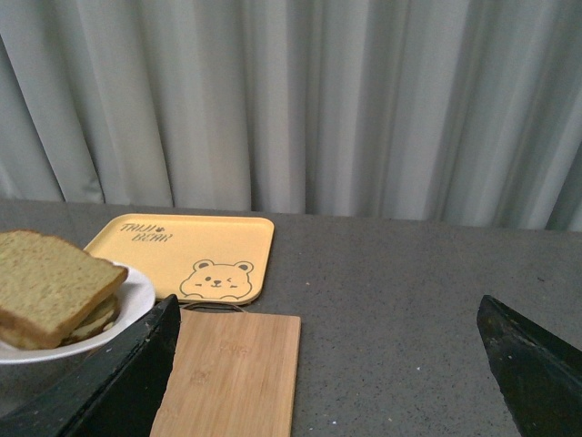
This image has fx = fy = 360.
How far is the pale wooden cutting board located at (231, 382) beyond where the jaws currently end, along the gripper axis? A rough figure will do. Tell me briefly.
Looks like 0.17m.

How far is the plate located at (136, 293) beyond where the jaws currently end, along the gripper axis? A rough figure will do. Tell me briefly.
Looks like 0.24m.

How far is the top slice located at (53, 282) beyond where the jaws currently end, along the gripper axis? A rough figure will do. Tell me briefly.
Looks like 0.20m.

